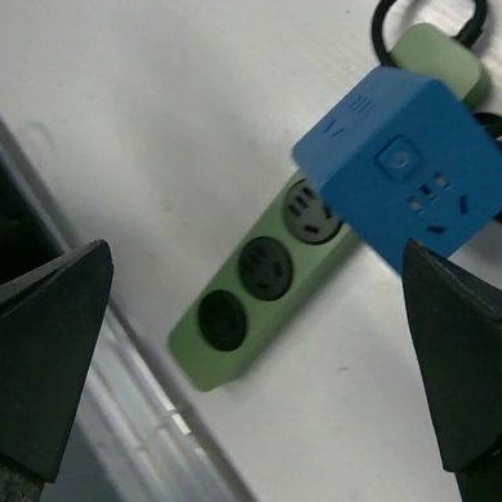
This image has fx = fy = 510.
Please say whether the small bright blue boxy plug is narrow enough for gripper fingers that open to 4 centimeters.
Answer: No
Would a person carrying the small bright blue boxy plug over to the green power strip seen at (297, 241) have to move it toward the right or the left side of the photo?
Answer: Left
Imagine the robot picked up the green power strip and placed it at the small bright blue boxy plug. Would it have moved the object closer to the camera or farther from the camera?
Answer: Closer
